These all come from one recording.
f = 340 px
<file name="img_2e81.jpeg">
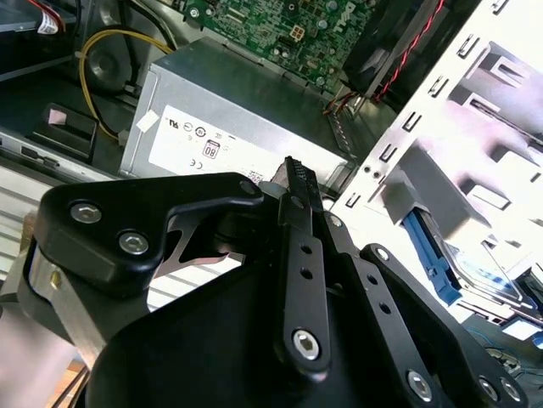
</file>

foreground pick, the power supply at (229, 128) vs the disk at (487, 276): the power supply
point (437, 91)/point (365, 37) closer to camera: point (437, 91)
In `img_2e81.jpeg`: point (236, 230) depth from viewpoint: 4 in
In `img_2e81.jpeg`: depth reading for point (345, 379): 3 in
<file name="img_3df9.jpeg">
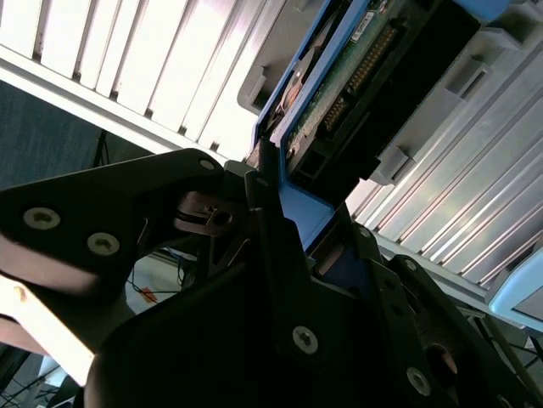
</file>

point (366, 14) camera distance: 5 in
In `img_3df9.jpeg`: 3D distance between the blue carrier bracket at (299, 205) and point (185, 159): 2 in
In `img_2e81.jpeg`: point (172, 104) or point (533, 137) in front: point (172, 104)
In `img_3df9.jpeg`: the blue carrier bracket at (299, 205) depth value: 5 in
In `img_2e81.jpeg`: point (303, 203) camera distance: 5 in
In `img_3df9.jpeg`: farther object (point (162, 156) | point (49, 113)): point (49, 113)
